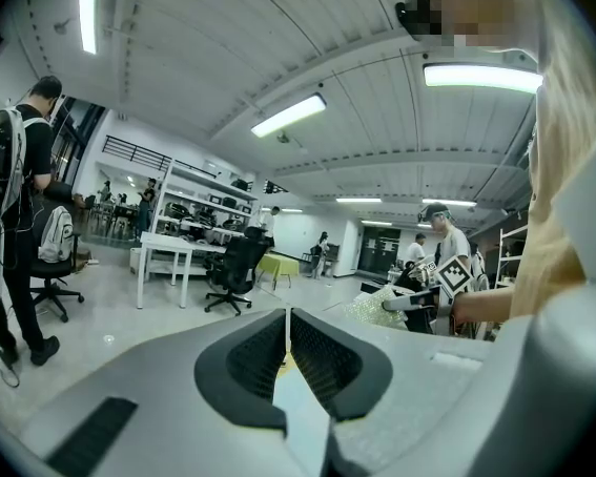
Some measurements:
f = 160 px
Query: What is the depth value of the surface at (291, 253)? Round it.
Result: Looks like 230 inches.
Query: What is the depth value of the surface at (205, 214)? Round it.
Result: Looks like 104 inches.
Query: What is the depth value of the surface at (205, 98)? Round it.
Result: Looks like 67 inches.
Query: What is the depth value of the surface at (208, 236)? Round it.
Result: Looks like 146 inches.
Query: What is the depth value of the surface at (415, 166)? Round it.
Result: Looks like 102 inches.
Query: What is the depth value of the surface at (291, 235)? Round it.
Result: Looks like 231 inches.
